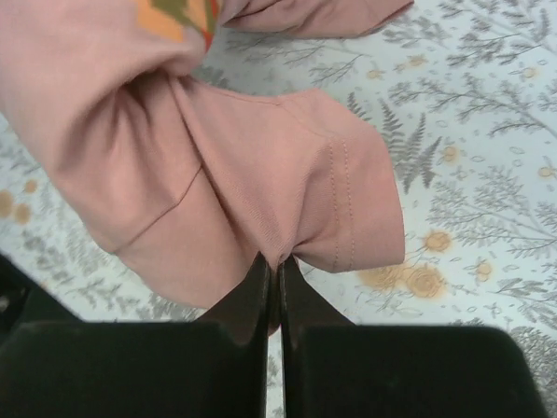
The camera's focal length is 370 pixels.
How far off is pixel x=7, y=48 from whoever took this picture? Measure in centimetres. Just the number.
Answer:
14.8
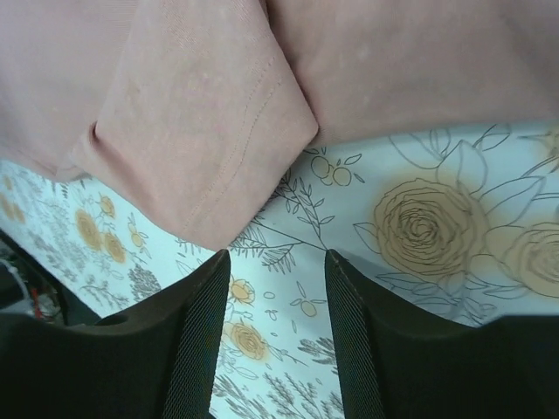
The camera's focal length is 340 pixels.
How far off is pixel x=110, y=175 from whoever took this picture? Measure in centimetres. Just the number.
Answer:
19.2
